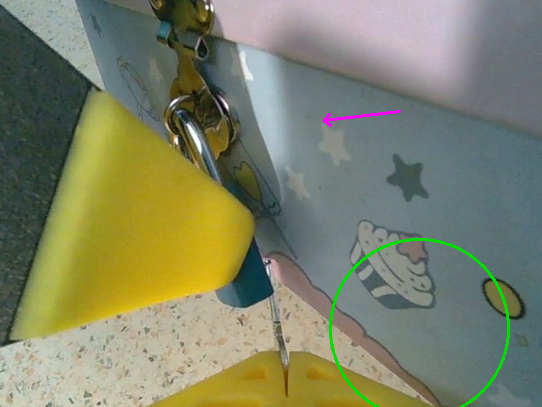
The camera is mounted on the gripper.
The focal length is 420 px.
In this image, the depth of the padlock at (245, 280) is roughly 8.4 centimeters.
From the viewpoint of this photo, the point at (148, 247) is 6.4 centimeters away.
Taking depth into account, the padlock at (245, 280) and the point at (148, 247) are 2.6 centimeters apart.
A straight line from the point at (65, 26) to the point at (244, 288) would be 33.2 centimeters long.
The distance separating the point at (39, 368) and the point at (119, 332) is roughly 4.0 centimeters.
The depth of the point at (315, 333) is 15.6 centimeters.
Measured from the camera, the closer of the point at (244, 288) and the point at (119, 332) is the point at (244, 288).
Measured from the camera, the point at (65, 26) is 33.4 centimeters away.
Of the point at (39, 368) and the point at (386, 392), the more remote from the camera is the point at (39, 368).
